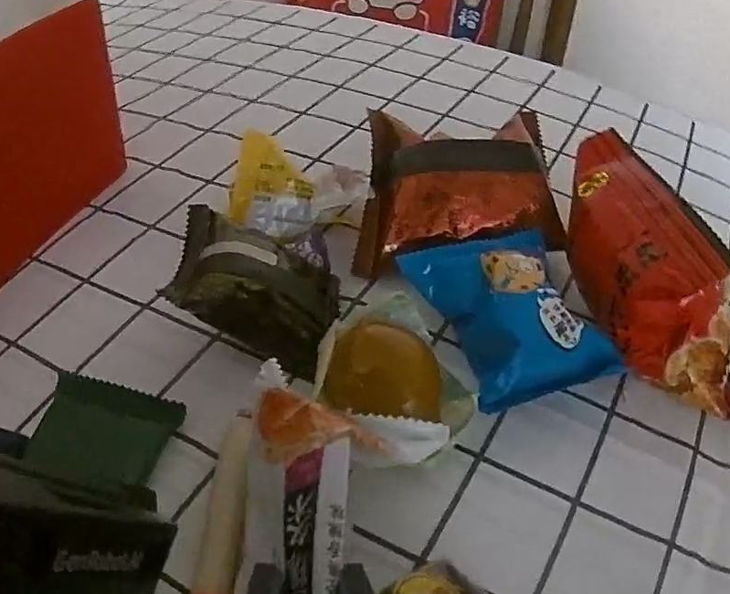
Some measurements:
<question>Work out how much farther the spot at (551,205) lies from the camera than the spot at (284,404) does. Answer in metres. Reply in plain English.</question>
<answer>It's 0.114 metres farther away.</answer>
<question>What distance separates the spot at (284,404) from the spot at (551,205)? Answer in metres. Reply in plain English.</question>
<answer>About 0.168 metres.</answer>
<question>Tell me how far it is between the spot at (15,473) and the spot at (631,291). Answer in metres. Reply in plain English.</question>
<answer>I get 0.194 metres.</answer>
<question>What is the depth value of the spot at (15,473)? Answer in metres. Reply in plain English.</question>
<answer>Depth: 0.112 metres.</answer>
<question>Depth-wise, the spot at (109,355) or the spot at (310,69): which comes first? Reply in plain English.</question>
<answer>The closer one is the spot at (109,355).</answer>
<question>distance from camera to the spot at (678,285)? Answer in metres. Reply in plain English.</question>
<answer>The depth is 0.204 metres.</answer>
<question>Along the viewing direction, how far away is the spot at (631,291)? Answer in metres. Reply in plain English.</question>
<answer>The spot at (631,291) sits about 0.221 metres away.</answer>
